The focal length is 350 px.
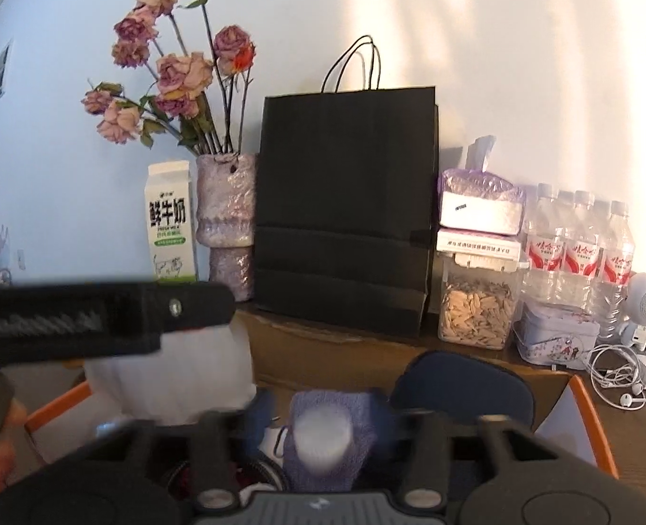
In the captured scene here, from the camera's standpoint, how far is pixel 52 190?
36.60 inches

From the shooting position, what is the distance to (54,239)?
3.188 feet

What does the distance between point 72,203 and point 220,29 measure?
69.7cm

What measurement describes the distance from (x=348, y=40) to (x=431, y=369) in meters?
0.562

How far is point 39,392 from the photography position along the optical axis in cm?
27.6

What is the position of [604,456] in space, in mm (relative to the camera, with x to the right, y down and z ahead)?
(161, 101, 128)

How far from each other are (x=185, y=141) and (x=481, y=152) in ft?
1.437

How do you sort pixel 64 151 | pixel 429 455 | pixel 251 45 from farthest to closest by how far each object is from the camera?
1. pixel 64 151
2. pixel 251 45
3. pixel 429 455

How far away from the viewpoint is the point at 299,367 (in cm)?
31.3

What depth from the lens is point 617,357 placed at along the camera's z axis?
13.81 inches

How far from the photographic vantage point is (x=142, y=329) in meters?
0.094

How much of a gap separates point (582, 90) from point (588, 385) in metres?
0.436

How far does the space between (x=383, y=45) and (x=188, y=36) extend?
429 mm

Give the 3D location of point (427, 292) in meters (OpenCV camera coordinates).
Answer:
(0.135, 0.036, 0.441)

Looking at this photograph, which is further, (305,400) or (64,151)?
(64,151)

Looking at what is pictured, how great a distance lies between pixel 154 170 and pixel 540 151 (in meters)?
0.602

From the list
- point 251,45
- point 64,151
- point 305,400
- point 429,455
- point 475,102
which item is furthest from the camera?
point 64,151

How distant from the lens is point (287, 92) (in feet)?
1.868

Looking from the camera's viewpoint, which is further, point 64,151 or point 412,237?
point 64,151

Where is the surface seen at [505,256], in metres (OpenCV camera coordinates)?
(0.204, -0.012, 0.359)

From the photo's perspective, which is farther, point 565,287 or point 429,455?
point 565,287

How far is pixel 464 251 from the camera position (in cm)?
37.3

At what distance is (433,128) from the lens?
389 mm
